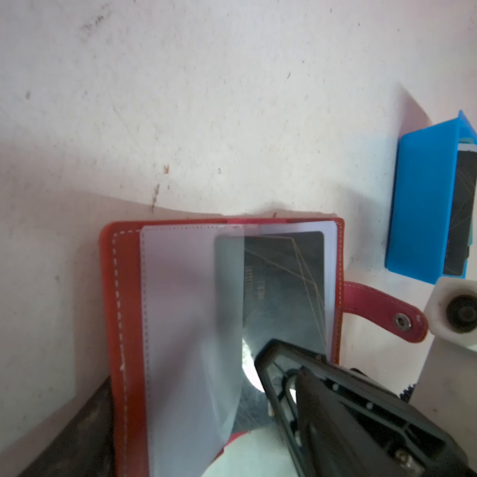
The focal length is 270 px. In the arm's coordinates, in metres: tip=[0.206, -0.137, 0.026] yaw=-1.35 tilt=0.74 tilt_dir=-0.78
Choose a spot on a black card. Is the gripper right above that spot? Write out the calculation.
Black card: at (281, 280)
Going straight down, the gripper lands at: (176, 360)
Error right in the picture ≈ 0.055 m
Error up in the picture ≈ 0.025 m
Picture right, in the arm's axes = (cos(yaw), sin(yaw)) = (cos(-1.35), sin(-1.35)) = (0.219, -0.976)
Picture up, in the arm's axes = (-sin(yaw), cos(yaw)) = (0.976, 0.219)
Move = error right × picture right + error up × picture up = 0.055 × (0.219, -0.976) + 0.025 × (0.976, 0.219) = (0.036, -0.048) m
Goal = tip + move = (0.206, -0.137) + (0.036, -0.048) = (0.242, -0.185) m
Distance to move = √(0.036² + (-0.048)²) = 0.060 m
Lined up (within 0.02 m)? 0.060 ≥ 0.02, so no
